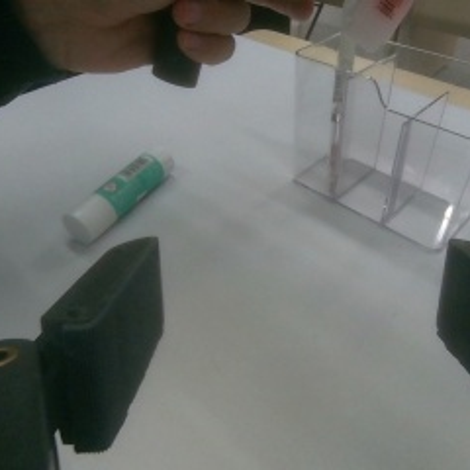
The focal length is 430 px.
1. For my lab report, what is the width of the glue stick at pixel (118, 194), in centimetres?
Roughly 2.6 centimetres.
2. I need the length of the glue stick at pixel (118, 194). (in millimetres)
93 millimetres or so.
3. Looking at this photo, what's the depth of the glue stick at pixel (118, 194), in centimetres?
Roughly 30.0 centimetres.
